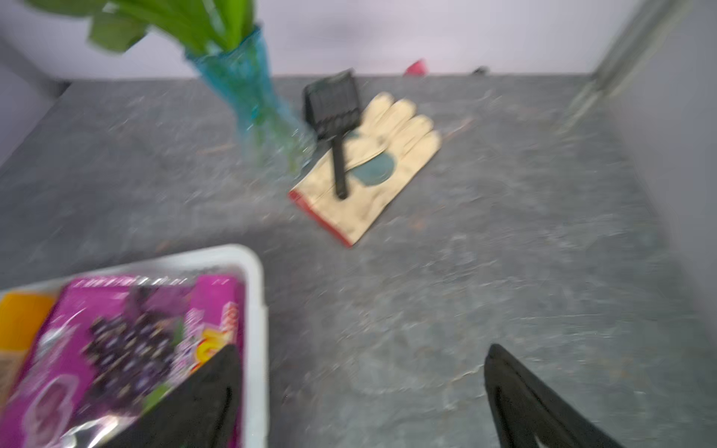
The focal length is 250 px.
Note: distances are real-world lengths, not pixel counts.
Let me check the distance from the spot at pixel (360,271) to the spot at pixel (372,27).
Estimated: 374mm.

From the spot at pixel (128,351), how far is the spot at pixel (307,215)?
Just about 227mm.

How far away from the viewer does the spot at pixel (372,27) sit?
Roughly 421mm.

